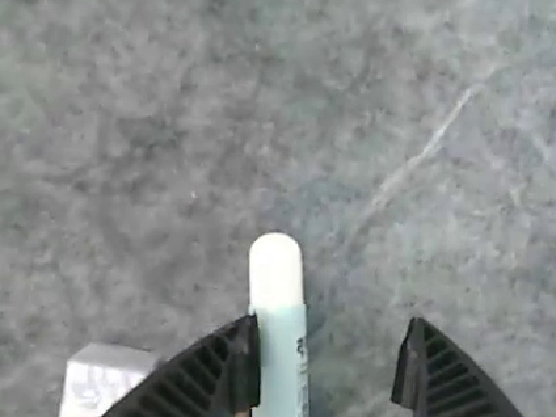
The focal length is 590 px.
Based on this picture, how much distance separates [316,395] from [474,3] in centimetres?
9.4

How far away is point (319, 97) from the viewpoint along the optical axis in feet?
0.432

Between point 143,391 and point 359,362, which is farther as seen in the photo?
point 359,362

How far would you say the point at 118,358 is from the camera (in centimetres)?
12.5

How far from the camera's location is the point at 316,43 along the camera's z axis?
0.132 m

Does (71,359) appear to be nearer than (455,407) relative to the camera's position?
No

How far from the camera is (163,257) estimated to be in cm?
13.3

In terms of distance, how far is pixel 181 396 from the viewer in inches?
4.01

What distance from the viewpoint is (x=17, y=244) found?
13.4 cm

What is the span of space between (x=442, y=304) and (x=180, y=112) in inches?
2.85

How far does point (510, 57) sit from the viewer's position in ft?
0.428

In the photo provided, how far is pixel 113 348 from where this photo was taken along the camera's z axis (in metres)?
0.131

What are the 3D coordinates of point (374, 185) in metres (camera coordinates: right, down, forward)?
(0.021, -0.005, 0.131)

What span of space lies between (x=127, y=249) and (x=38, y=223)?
20 millimetres

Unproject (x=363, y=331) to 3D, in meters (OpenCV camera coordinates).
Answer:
(0.019, 0.028, 0.131)

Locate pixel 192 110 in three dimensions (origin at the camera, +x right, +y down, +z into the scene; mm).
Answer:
(-19, -21, 133)

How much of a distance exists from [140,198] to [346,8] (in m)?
0.062

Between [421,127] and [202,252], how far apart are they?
56 mm

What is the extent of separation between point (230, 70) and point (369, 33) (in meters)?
0.032

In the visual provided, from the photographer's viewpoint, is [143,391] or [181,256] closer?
[143,391]

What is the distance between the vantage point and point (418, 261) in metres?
0.130
